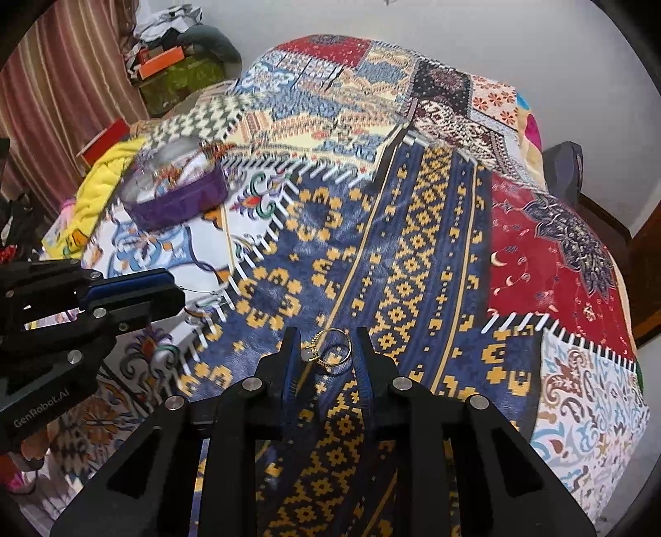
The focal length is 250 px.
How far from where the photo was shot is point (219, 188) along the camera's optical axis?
7.51 inches

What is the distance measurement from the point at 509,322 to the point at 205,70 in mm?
1855

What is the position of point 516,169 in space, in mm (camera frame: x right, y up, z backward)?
(347, 186, -330)

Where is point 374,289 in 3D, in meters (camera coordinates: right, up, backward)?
(0.032, -0.010, -0.156)

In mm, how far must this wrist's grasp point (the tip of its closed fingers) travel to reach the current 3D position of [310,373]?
21

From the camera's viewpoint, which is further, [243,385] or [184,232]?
[184,232]

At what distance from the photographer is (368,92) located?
436 mm

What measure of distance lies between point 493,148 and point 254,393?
54.3 cm

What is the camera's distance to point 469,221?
0.527ft

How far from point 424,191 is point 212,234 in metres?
0.162

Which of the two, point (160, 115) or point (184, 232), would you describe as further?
point (160, 115)

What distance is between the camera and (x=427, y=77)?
426mm

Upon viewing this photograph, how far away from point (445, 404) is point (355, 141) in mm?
202

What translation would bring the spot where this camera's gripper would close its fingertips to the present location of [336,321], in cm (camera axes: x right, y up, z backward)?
(0.7, 0.8, -1.7)

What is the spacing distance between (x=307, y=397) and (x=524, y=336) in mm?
117

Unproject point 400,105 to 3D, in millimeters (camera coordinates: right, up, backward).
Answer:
(160, 343, -424)

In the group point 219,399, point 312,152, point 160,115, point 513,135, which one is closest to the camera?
point 219,399

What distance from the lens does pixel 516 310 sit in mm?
105

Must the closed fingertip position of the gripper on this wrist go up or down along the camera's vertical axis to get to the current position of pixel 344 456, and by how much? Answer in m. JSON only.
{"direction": "down", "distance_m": 0.051}

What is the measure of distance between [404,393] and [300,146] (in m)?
0.198

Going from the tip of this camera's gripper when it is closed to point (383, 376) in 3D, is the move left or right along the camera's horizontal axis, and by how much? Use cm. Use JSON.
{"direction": "right", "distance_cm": 2.0}

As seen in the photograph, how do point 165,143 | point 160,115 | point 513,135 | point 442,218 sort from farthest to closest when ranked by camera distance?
point 160,115
point 513,135
point 165,143
point 442,218

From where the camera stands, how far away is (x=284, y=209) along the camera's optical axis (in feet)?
0.612

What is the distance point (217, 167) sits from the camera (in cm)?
17.9

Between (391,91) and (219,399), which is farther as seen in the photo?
(391,91)

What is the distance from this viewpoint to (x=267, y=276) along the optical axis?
162mm

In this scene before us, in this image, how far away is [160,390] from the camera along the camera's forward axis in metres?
0.120
